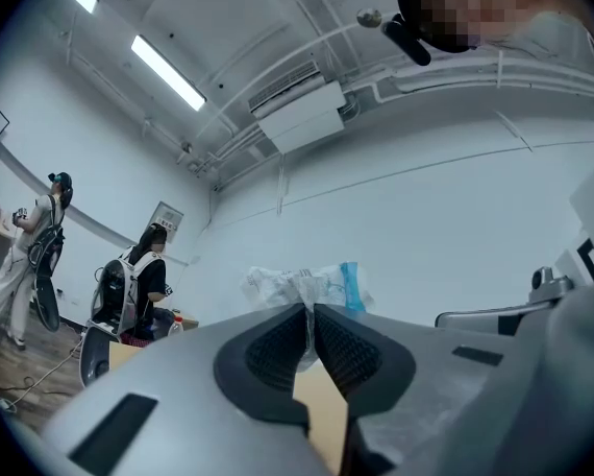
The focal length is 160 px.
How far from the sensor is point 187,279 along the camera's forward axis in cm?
233.2

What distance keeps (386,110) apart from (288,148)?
144.6 cm

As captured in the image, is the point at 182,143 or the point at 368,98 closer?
the point at 368,98

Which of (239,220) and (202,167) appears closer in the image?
(239,220)

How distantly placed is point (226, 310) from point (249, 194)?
164.0cm

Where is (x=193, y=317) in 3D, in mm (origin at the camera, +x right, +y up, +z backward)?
(-1453, -1121, -1906)

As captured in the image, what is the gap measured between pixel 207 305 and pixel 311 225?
164.3 cm

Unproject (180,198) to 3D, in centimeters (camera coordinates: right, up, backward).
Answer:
(-204.1, 64.8, -239.9)

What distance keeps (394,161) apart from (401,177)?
0.763 feet

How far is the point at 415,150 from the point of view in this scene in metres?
1.113

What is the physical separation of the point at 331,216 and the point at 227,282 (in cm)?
138.8

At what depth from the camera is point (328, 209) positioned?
4.587 feet

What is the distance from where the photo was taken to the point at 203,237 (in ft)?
8.618

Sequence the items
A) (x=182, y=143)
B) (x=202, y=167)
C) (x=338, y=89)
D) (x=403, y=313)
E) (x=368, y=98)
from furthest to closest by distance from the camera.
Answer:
(x=202, y=167) > (x=182, y=143) > (x=368, y=98) > (x=338, y=89) > (x=403, y=313)

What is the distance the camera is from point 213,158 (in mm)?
2318

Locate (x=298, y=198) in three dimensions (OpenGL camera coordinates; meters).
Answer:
(0.014, 0.426, -1.680)

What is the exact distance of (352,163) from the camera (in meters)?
1.475

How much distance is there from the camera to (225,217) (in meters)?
2.479

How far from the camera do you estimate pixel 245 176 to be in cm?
258.8

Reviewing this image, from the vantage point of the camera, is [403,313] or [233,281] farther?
[233,281]

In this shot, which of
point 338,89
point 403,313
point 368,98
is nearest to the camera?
point 403,313

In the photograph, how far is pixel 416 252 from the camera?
2.819 feet

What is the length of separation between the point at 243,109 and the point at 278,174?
112.5 centimetres
